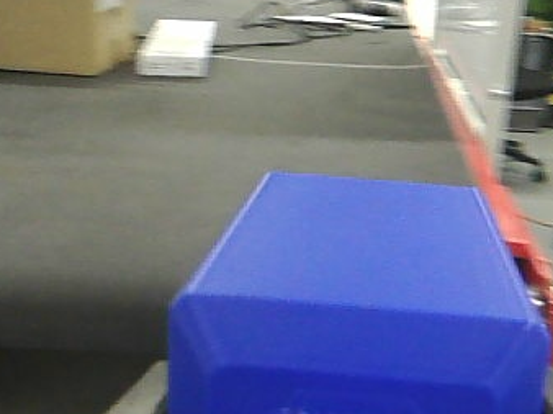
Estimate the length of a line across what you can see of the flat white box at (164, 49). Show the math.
Real size ≈ 16.0 cm
Opposite edges: (139, 49), (211, 49)
Size in the image = 211 − 139 = 72 px
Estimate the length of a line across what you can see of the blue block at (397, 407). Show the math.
Real size ≈ 4.6 cm
Opposite edges: (167, 403), (542, 410)
Size in the image = √((542 − 167)² + (410 − 403)²) = 375 px
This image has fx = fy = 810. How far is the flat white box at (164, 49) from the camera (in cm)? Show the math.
Depth = focal length × real size / size in the image = 810 × 16.0 / 72 = 180.0 cm
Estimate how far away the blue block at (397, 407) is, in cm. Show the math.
Depth = focal length × real size / size in the image = 810 × 4.6 / 375 = 9.9 cm
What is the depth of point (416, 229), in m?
0.131
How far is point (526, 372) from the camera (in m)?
0.096
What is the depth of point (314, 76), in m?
1.893
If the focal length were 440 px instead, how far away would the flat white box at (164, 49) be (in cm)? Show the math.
Depth = focal length × real size / size in the image = 440 × 16.0 / 72 = 97.8 cm
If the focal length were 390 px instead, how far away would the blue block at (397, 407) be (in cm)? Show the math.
Depth = focal length × real size / size in the image = 390 × 4.6 / 375 = 4.8 cm
